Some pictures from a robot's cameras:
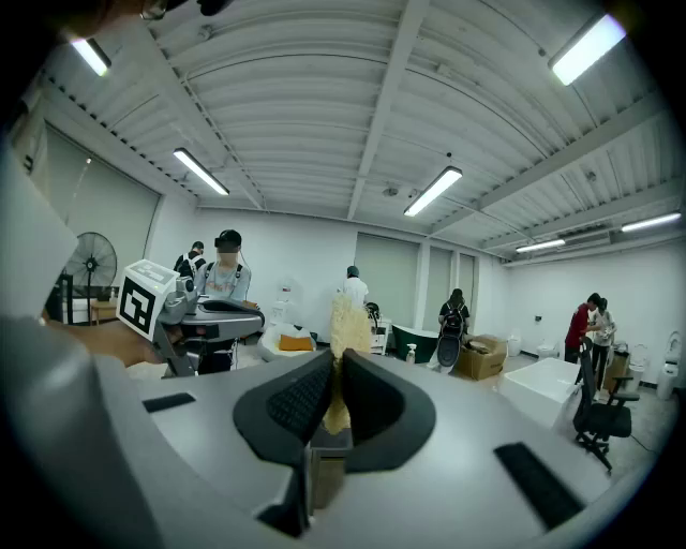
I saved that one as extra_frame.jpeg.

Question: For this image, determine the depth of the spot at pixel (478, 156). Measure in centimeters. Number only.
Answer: 128

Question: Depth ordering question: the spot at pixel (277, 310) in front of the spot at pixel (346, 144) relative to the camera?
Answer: no

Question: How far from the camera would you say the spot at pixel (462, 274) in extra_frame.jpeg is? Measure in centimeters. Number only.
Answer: 384

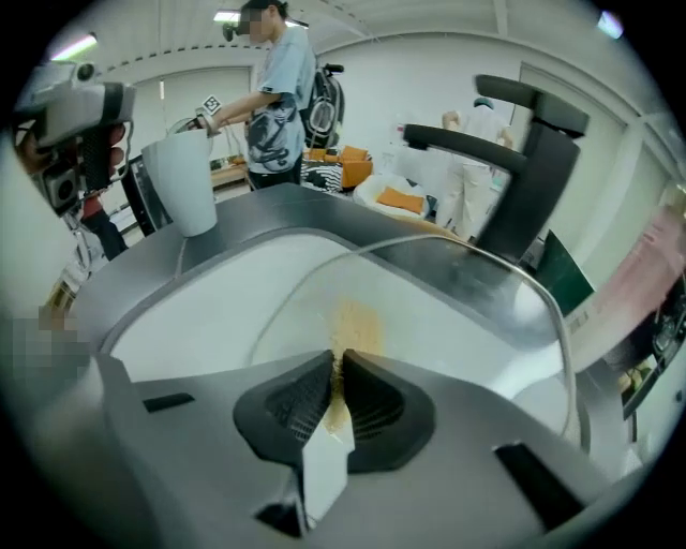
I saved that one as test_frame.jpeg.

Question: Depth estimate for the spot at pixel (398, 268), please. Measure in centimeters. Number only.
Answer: 15

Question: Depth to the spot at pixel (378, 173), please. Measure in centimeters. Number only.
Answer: 214

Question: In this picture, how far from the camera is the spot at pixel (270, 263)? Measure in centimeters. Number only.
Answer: 17

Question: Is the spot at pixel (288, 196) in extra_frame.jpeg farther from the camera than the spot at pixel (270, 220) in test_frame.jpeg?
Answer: yes

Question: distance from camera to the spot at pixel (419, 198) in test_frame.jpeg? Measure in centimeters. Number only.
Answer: 191

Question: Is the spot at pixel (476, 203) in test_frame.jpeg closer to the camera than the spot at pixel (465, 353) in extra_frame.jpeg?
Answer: yes

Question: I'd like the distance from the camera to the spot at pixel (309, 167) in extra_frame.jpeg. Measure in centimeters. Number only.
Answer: 200

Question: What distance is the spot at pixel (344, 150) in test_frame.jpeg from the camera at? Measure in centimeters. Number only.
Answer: 254

